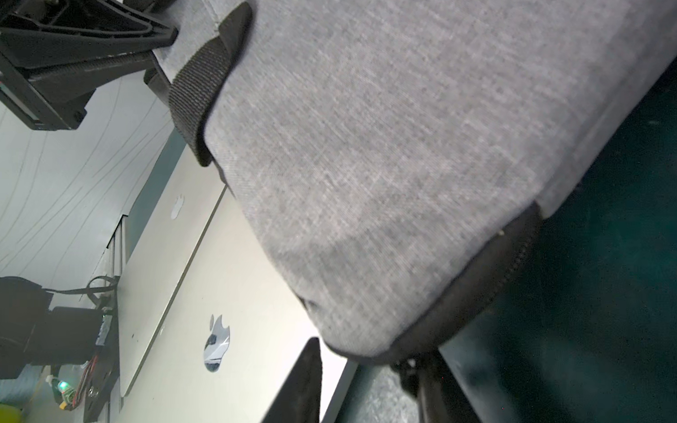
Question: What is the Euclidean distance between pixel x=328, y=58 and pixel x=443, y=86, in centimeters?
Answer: It comes to 4.5 centimeters.

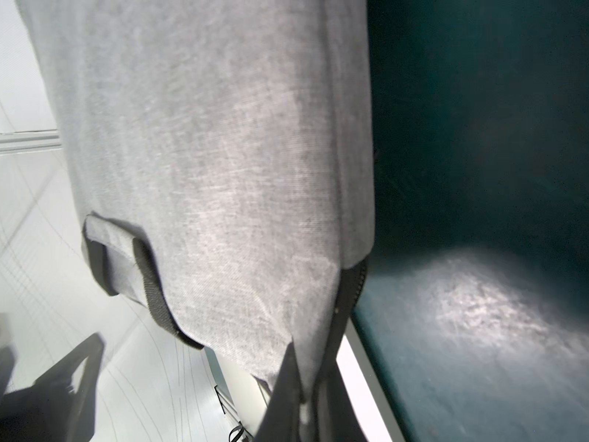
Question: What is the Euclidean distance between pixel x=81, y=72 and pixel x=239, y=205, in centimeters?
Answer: It comes to 13.4 centimeters.

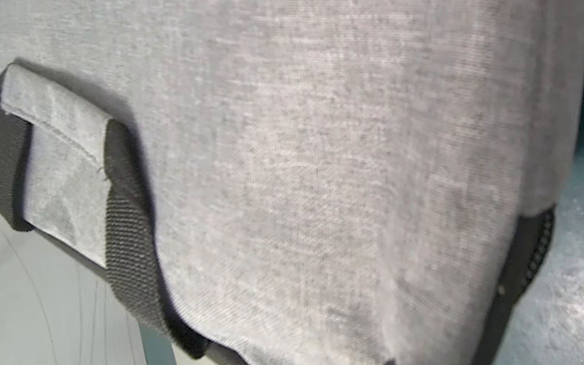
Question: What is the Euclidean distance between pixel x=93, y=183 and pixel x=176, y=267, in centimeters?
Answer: It comes to 5.9 centimeters.

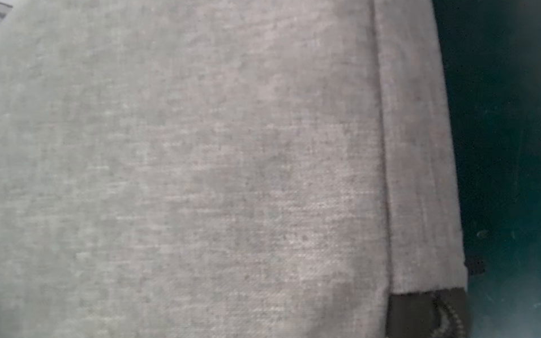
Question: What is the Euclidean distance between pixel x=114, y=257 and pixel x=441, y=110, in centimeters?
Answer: It comes to 10.7 centimeters.

